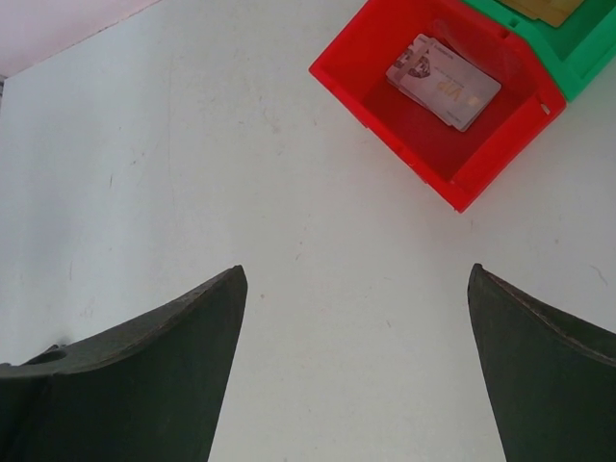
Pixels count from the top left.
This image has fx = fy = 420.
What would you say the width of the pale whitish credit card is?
Roughly 2.2 in.

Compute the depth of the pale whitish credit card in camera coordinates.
Roughly 15.4 in.

